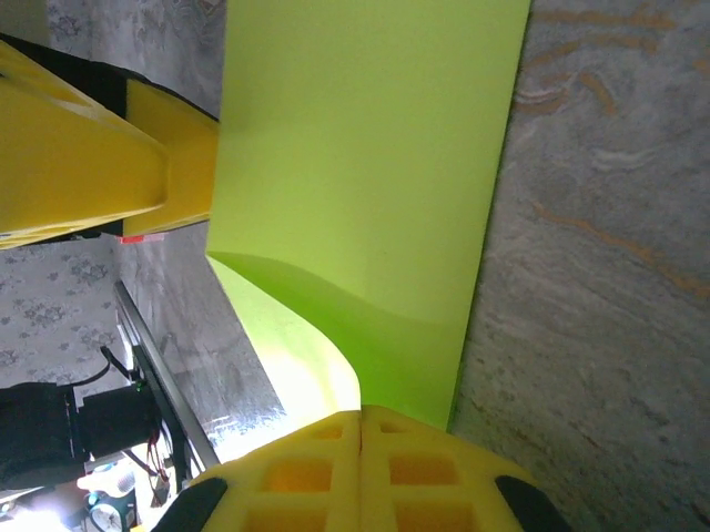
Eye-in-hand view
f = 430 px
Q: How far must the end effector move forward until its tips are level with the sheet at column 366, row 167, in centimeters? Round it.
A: About 4 cm along the axis.
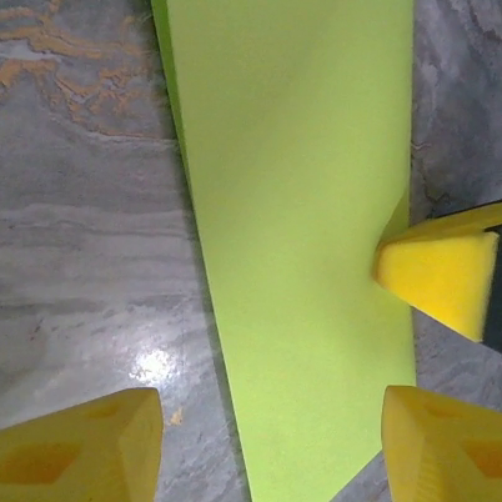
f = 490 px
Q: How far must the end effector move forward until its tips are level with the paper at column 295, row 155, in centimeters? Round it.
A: About 7 cm along the axis.
